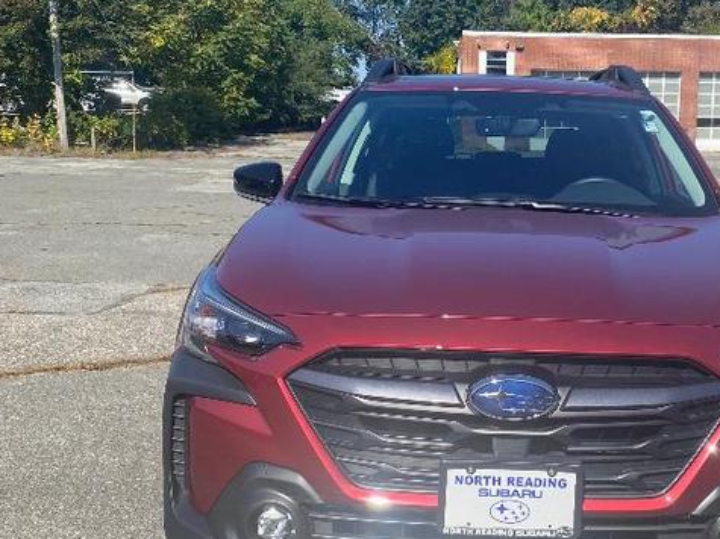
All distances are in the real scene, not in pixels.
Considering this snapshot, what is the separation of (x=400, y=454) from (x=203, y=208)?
1477 centimetres

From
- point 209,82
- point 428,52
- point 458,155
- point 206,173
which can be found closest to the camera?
point 458,155

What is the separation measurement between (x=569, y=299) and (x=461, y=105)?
2.06 metres

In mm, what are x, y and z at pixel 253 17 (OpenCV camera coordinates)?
(-3470, -8374, 38878)

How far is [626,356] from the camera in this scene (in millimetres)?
2867

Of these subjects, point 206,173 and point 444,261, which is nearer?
point 444,261

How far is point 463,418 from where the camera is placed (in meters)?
2.91

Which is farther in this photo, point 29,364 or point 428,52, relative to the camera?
point 428,52

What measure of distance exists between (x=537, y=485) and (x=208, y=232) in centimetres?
1137

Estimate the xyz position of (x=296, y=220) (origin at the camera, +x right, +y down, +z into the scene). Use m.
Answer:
(-0.21, -0.17, 3.94)

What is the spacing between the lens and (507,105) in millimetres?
4900

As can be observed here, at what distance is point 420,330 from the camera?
9.64 ft

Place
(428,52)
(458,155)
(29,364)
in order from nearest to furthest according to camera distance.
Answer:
(458,155)
(29,364)
(428,52)

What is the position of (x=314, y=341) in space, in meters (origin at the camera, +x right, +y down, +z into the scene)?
(-0.12, 0.19, 3.00)

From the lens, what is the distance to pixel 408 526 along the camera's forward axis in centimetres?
291

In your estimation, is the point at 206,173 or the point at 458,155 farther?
the point at 206,173

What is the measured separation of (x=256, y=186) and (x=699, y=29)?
238 ft

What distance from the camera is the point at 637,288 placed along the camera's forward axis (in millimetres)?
3157

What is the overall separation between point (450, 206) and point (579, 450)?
145 centimetres

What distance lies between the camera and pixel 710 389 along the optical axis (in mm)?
2879

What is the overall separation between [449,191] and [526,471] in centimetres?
169

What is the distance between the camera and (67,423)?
226 inches

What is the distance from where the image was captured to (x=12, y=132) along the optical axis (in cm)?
3402
